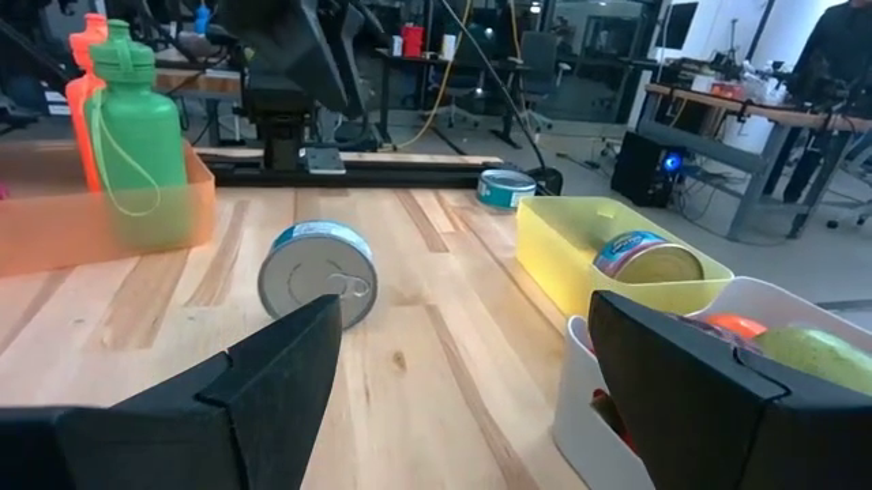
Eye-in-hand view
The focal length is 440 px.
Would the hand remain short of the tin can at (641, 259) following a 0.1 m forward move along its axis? Yep
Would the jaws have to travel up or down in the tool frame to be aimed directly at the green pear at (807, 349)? Down
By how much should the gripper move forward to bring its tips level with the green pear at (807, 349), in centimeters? Approximately 9.0 cm
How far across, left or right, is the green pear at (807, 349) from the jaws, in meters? Right 0.176 m
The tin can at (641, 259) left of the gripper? Nope
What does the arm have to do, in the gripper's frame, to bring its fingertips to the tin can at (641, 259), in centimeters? Right 15.8 cm, down 8.4 cm, forward 23.6 cm
